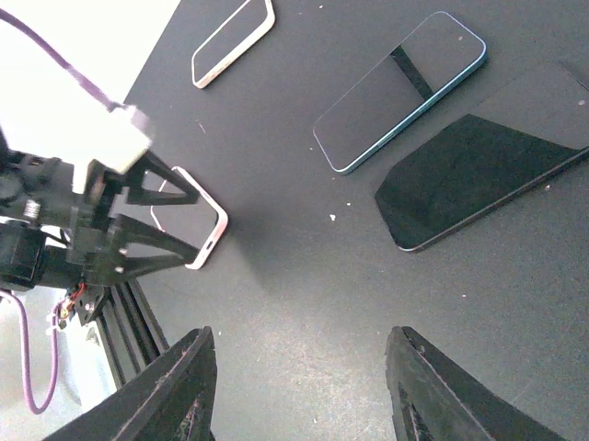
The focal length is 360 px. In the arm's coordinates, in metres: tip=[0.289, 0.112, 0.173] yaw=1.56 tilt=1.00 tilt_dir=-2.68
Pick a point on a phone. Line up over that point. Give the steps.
Phone: pixel (443, 50)
Spot straight below the gripper: (458, 359)
Error right in the image ≈ 0.029 m (measured parallel to the ground, though from here the point appears left of the landing spot)
Error up in the image ≈ 0.229 m
Image right, in the arm's axes = (cos(yaw), sin(yaw)) = (cos(1.56), sin(1.56)) = (0.011, 1.000)
Image up, in the arm's axes = (-sin(yaw), cos(yaw)) = (-1.000, 0.011)
Move = error right · image right + error up · image up = 0.029 · (0.011, 1.000) + 0.229 · (-1.000, 0.011) = (-0.229, 0.032) m
Target = tip + move = (0.289, 0.112) + (-0.229, 0.032) = (0.060, 0.144) m
Length of the move = √((-0.229)² + 0.032²) = 0.231 m
Lined up to begin with (within 0.02 m)? 0.231 ≥ 0.02, so no
